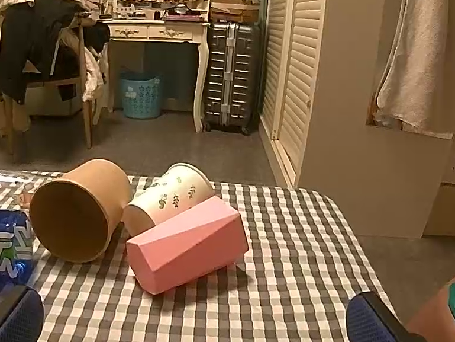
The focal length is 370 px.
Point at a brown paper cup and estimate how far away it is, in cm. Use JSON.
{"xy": [76, 211], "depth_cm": 37.5}
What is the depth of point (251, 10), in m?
2.116
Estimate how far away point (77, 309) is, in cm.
28.8
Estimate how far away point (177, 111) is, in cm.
271.1
